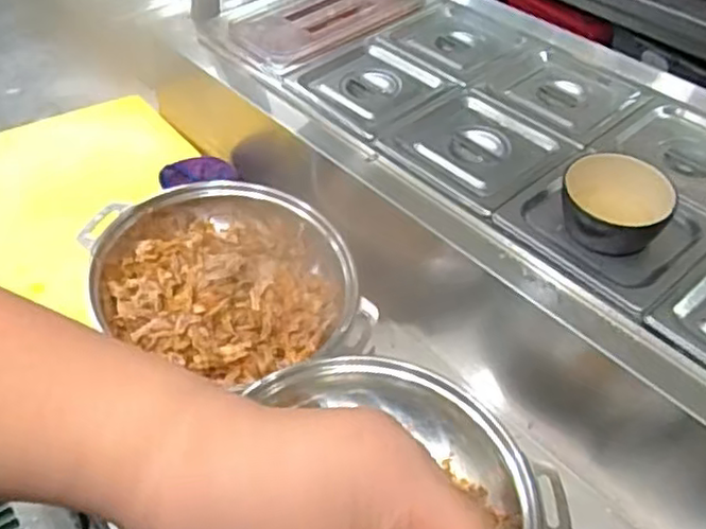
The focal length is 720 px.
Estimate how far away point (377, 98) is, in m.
0.913
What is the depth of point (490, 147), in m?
0.819
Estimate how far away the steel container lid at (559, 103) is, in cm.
91.6
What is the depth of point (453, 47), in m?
0.995
